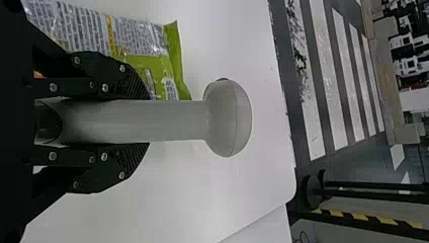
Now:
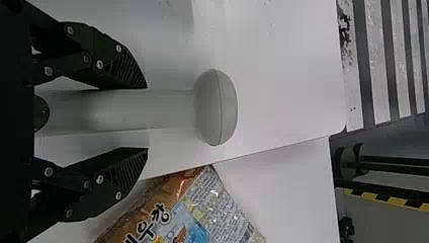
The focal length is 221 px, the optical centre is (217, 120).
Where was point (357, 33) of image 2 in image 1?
[313, 71]
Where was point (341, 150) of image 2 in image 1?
[307, 178]
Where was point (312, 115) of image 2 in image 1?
[266, 194]
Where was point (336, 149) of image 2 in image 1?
[302, 177]
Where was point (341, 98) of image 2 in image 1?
[291, 170]
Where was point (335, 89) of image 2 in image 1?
[285, 164]
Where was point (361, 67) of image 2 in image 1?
[319, 99]
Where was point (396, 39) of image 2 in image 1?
[345, 73]
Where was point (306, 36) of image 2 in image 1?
[258, 129]
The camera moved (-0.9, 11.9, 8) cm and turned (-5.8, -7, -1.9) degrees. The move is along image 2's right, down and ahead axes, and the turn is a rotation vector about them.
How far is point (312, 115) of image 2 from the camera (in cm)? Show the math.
Same point in image 1: (266, 194)
Lens distortion: small
Corrected for the turn = (266, 194) rotated by (5.8, 7, 1.9) degrees = (291, 174)
Parallax in y = 174 - 115 = 59 px
Pixels from centre = 174 - 120 = 54 px
Depth = (focal length * move down - pixels from centre * move ahead) / parallax = (221 * 11.9 - 54 * 8) / 59 = (2629.9 - 432) / 59 = 2197.9 / 59 = 37.3 cm
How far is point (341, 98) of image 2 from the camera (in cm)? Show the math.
Same point in image 1: (291, 170)
Lens distortion: small
Corrected for the turn = (291, 170) rotated by (5.8, 7, 1.9) degrees = (319, 152)
Parallax in y = 152 - 98 = 54 px
Pixels from centre = 152 - 120 = 32 px
Depth = (focal length * move down - pixels from centre * move ahead) / parallax = (221 * 11.9 - 32 * 8) / 54 = (2629.9 - 256) / 54 = 2373.9 / 54 = 44.0 cm
